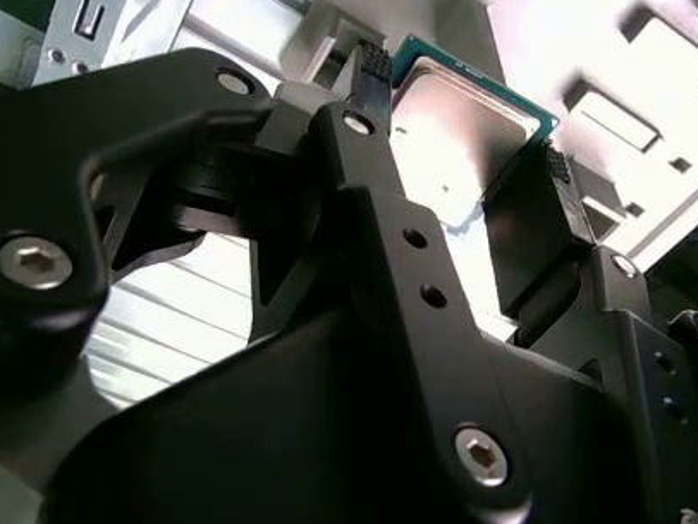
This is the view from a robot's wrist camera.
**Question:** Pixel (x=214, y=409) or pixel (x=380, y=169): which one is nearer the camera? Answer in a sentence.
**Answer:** Pixel (x=214, y=409) is closest.

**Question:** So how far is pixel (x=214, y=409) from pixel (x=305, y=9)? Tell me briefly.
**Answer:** roughly 320 mm

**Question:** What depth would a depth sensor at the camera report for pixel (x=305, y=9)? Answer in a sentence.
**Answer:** That's 353 mm.

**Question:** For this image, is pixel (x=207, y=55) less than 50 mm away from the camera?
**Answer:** No.

